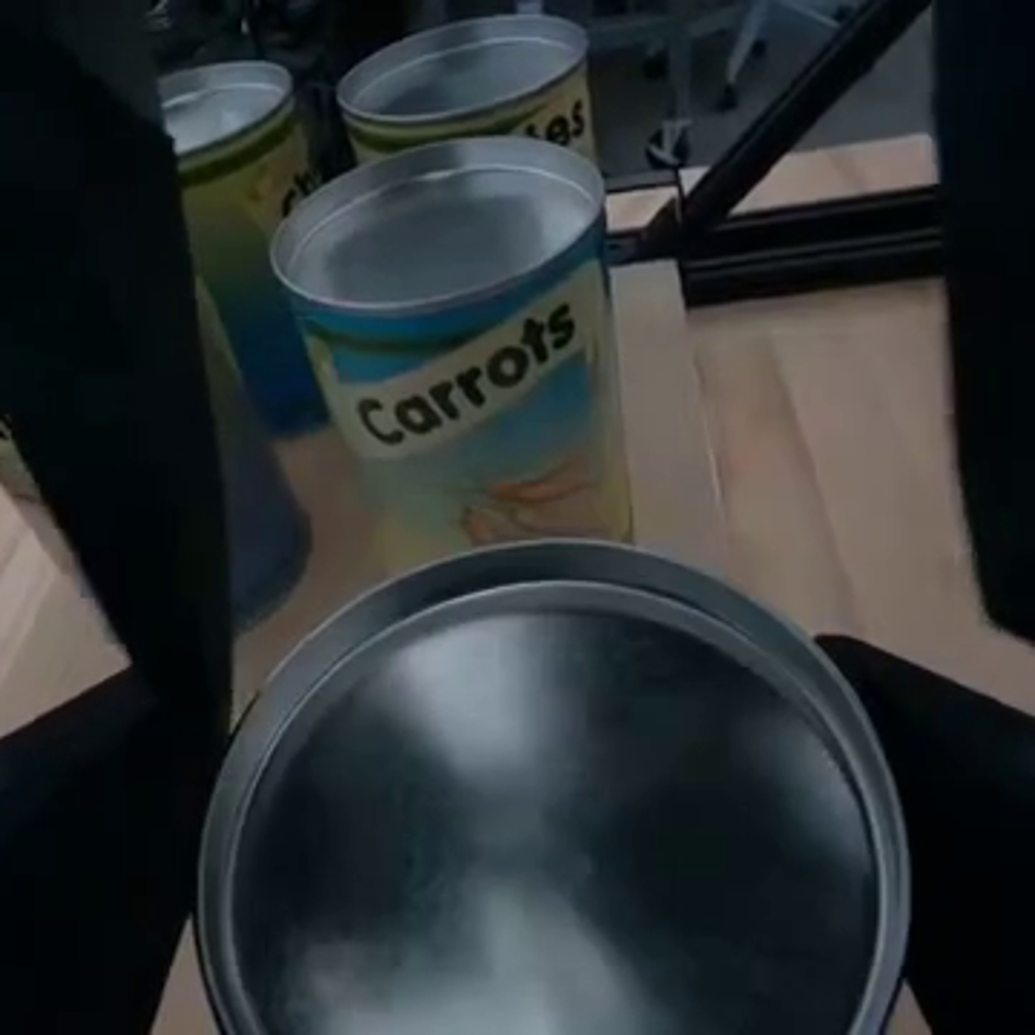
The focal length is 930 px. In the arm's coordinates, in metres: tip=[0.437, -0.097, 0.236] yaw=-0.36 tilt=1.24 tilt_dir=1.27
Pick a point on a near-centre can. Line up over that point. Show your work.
Near-centre can: at (438, 254)
Where the gripper would land: (540, 687)
Offset right in the picture ≈ -0.010 m
Offset up in the picture ≈ 0.099 m
Picture right, in the arm's axes = (cos(yaw), sin(yaw)) = (cos(-0.36), sin(-0.36)) = (0.936, -0.352)
Picture up, in the arm's axes = (-sin(yaw), cos(yaw)) = (0.352, 0.936)
Move = offset right · picture right + offset up · picture up = -0.010 · (0.936, -0.352) + 0.099 · (0.352, 0.936) = (0.025, 0.096) m
Target = tip + move = (0.437, -0.097) + (0.025, 0.096) = (0.462, -0.001) m
Distance to move = √(0.025² + 0.096²) = 0.099 m
Lined up already (within 0.02 m)? 0.099 ≥ 0.02, so no
